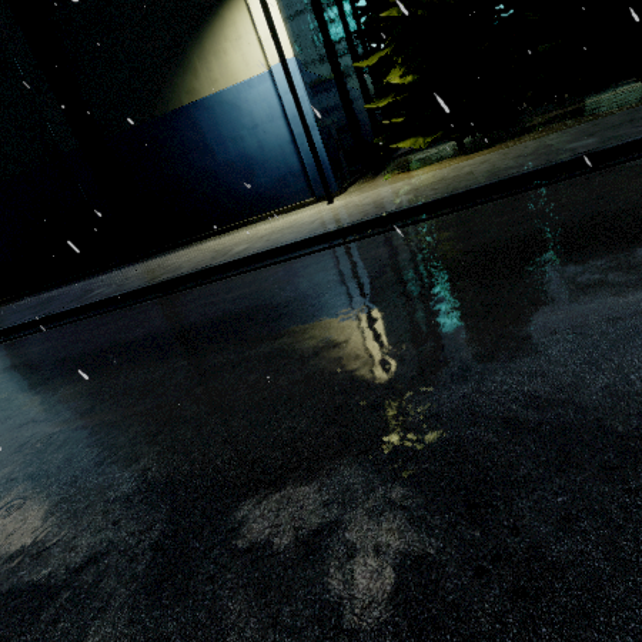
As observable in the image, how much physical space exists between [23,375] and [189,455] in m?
5.98

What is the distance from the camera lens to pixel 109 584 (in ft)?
8.69

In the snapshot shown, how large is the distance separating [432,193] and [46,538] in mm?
8787

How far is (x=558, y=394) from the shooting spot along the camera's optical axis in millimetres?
2683

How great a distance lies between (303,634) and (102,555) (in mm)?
1573

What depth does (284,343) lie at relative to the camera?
5154 mm

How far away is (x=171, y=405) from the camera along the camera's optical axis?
4644 millimetres

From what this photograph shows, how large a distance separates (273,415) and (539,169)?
716 centimetres

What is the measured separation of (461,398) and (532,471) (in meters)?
0.81

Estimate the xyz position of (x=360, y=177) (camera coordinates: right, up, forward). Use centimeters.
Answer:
(206, 736, 2302)

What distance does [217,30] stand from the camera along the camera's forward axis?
1716cm

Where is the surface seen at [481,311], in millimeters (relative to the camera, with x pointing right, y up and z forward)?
(1483, 89, 4099)

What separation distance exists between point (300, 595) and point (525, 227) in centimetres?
545

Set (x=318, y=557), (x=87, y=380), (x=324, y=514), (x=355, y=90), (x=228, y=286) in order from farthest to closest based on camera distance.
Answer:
(x=355, y=90), (x=228, y=286), (x=87, y=380), (x=324, y=514), (x=318, y=557)

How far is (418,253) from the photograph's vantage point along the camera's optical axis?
21.9 feet

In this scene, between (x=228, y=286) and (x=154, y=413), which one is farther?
(x=228, y=286)

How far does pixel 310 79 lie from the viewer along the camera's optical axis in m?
20.1

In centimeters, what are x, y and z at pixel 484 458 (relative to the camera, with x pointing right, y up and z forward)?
(89, -74, 244)

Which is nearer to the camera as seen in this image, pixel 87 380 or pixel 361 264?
pixel 87 380

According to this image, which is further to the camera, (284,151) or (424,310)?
(284,151)

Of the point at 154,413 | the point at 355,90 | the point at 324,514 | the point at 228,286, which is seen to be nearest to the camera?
the point at 324,514

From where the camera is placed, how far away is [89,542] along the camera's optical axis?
3068 millimetres

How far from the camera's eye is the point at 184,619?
2.23 meters
